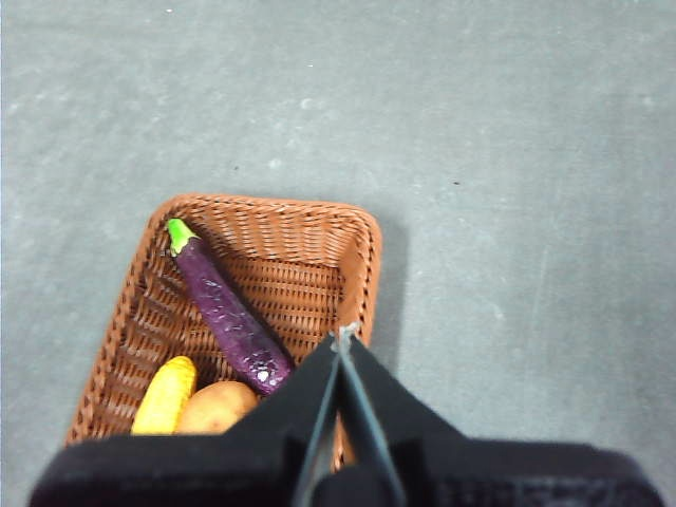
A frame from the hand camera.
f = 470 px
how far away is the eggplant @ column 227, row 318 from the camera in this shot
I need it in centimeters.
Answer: 36.1
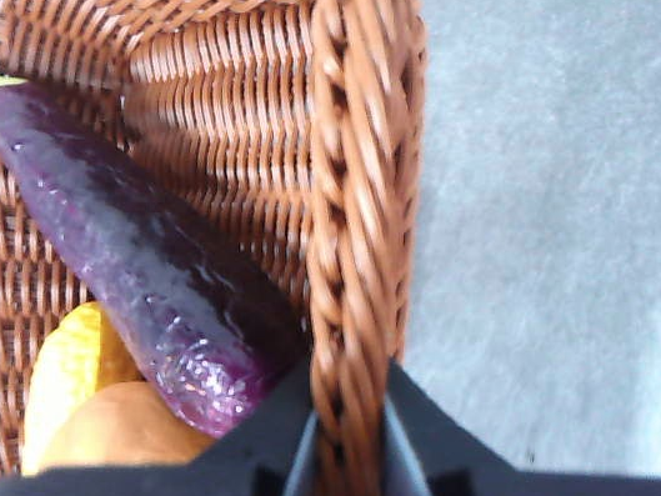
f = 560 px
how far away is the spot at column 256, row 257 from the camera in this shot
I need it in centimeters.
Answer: 19.1
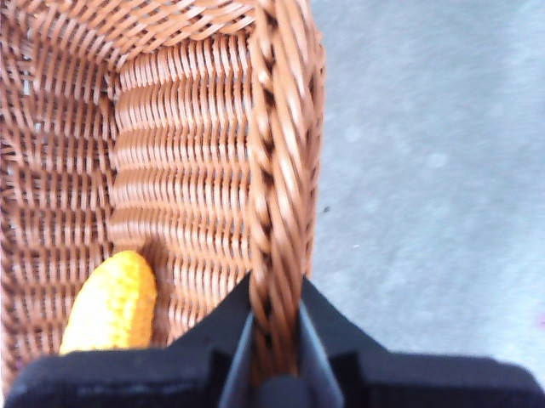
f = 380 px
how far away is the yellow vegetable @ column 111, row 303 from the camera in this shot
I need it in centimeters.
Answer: 17.9
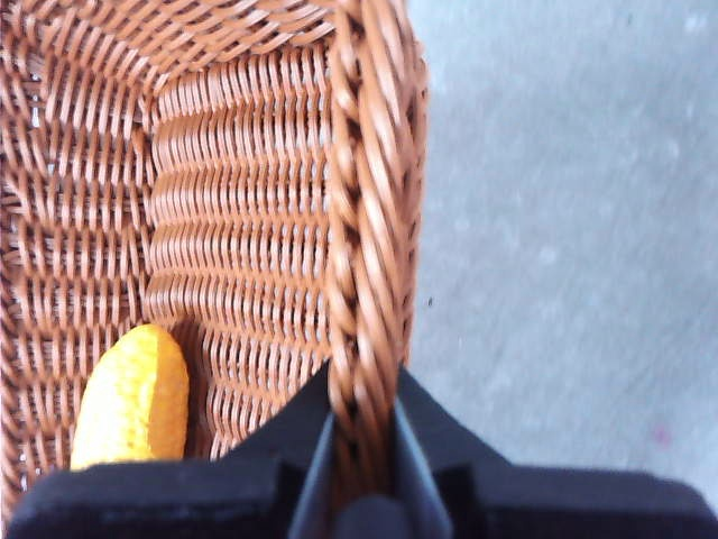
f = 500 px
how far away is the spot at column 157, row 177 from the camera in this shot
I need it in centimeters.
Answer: 24.3
